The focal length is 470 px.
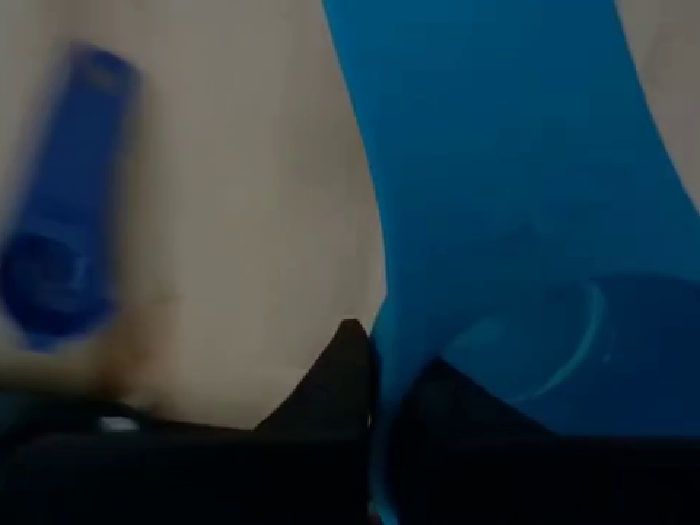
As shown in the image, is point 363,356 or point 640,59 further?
point 640,59

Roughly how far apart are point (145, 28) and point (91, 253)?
0.094 metres

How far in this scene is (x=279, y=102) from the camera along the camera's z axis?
192 millimetres

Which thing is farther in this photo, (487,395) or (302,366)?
(302,366)

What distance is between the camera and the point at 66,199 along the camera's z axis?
0.188 meters

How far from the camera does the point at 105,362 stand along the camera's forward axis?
9.38 inches

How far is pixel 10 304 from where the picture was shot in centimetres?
20.4

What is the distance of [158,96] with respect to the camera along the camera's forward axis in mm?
192

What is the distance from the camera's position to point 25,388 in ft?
0.794

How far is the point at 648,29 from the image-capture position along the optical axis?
179mm

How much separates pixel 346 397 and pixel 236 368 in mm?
181

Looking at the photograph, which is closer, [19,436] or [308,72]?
[308,72]

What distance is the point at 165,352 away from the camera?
235 mm

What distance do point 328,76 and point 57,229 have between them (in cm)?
12.8

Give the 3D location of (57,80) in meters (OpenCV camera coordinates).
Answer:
(-0.121, -0.075, 0.190)

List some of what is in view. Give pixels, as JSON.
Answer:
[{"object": "light blue cup", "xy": [551, 248]}]

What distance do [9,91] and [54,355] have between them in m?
0.129

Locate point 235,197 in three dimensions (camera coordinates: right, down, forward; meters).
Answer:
(-0.050, -0.028, 0.206)
